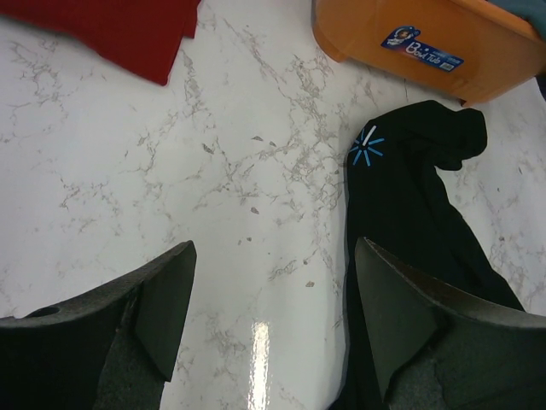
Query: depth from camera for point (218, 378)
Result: It's roughly 12.6 inches from the lens.
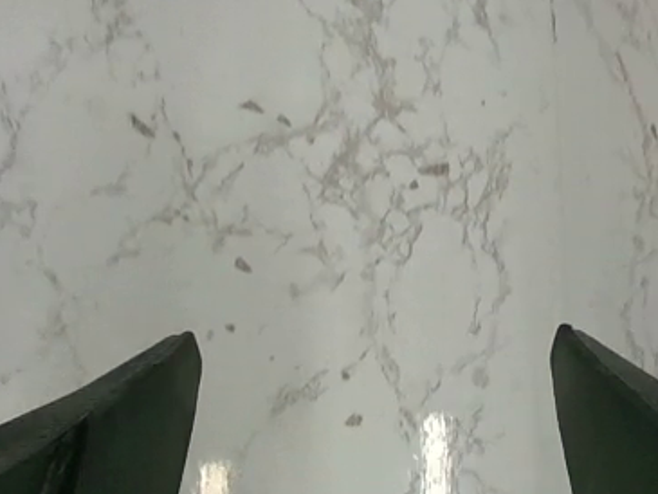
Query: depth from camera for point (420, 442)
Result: It's roughly 15.9 inches from the lens.
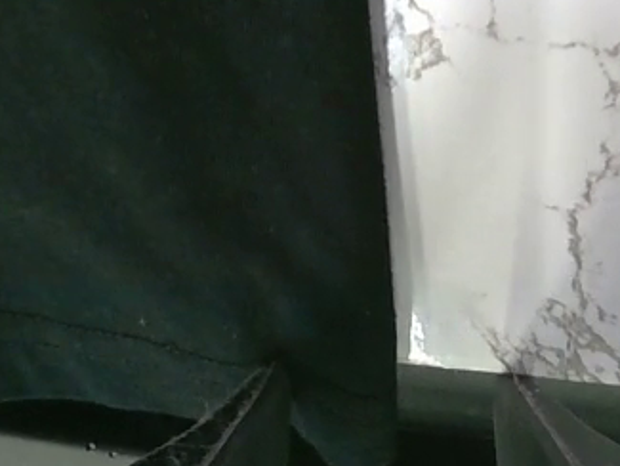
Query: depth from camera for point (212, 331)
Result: It's roughly 5.7 inches from the lens.
